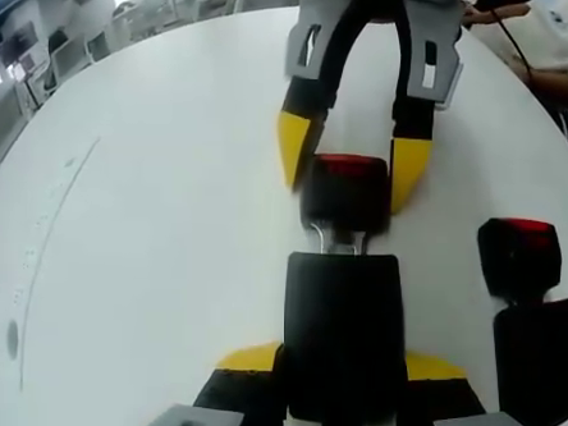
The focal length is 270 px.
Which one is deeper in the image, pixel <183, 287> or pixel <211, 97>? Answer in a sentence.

Between pixel <211, 97> and pixel <183, 287>, the more distant from the lens is pixel <211, 97>.

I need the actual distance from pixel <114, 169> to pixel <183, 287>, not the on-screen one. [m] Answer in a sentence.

The distance of pixel <114, 169> from pixel <183, 287> is about 0.159m.

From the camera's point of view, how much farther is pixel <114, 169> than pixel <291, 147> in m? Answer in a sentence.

The distance from the camera to pixel <114, 169> exceeds that to pixel <291, 147> by 0.064m.

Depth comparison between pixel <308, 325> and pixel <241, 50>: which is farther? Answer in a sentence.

Between pixel <308, 325> and pixel <241, 50>, the greater distance from the camera belongs to pixel <241, 50>.

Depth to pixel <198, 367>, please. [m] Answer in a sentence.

The camera depth at pixel <198, 367> is 0.124m.

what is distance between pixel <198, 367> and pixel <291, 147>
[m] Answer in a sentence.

From pixel <198, 367> to pixel <291, 147> it is 0.138m.

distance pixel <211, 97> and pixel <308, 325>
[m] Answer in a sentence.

The real-world distance between pixel <211, 97> and pixel <308, 325> is approximately 0.251m.

